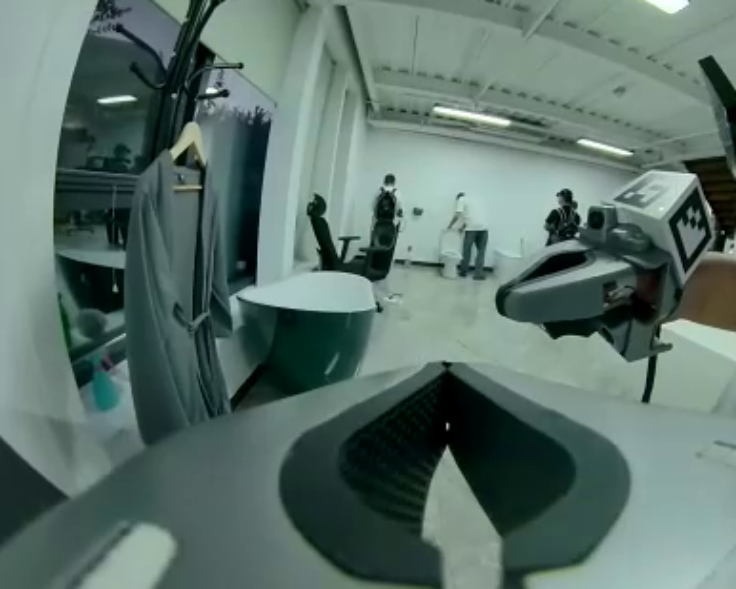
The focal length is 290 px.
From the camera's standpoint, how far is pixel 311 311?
138.3cm

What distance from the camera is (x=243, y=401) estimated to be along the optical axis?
1.600 m

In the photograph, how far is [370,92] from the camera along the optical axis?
3328 mm

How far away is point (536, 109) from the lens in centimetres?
287.7

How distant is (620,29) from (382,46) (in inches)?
95.33

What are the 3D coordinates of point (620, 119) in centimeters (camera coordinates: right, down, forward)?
(352.6, -240.8, 254.0)

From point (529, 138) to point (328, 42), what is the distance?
3.312 metres

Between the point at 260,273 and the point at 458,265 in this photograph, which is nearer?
the point at 260,273

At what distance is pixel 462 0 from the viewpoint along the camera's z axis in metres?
1.379

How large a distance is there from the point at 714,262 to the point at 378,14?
3.023 meters

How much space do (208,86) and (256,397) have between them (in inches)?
63.15

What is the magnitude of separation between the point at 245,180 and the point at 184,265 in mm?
1487

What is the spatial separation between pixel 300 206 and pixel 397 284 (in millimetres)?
1676

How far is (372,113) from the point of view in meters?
3.898

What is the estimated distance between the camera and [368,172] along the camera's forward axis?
4202 mm

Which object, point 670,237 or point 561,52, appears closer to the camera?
point 670,237

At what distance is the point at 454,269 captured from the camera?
4442mm

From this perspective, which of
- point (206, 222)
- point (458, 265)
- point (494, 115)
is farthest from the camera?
point (458, 265)

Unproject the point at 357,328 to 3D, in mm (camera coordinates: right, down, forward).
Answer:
(-56, 180, 1558)

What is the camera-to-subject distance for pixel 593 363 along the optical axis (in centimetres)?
189.7

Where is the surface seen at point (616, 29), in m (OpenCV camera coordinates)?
(1.874, -2.061, 1.078)

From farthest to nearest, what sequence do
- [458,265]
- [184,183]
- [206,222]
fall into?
[458,265] > [206,222] > [184,183]

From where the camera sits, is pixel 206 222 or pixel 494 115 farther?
pixel 494 115
